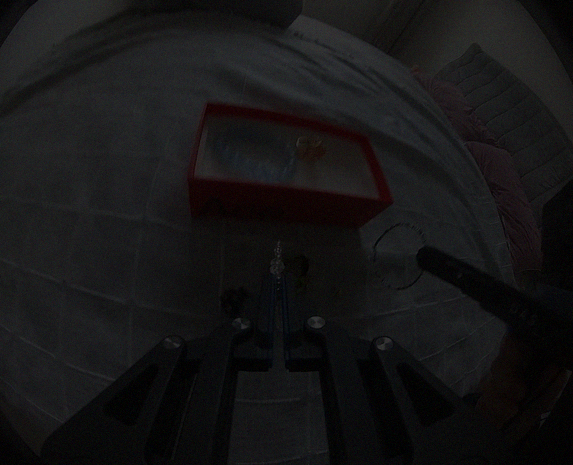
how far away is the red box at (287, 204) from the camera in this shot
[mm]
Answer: 164 mm
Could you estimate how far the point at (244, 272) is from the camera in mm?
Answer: 170 mm
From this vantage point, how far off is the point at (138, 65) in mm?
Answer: 236 mm
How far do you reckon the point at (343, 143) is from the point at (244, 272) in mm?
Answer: 161 mm
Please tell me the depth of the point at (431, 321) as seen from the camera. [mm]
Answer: 208 mm
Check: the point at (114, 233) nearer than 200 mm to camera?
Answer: Yes
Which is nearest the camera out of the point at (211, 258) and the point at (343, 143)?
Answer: The point at (211, 258)
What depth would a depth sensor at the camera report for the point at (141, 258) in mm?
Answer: 146 mm
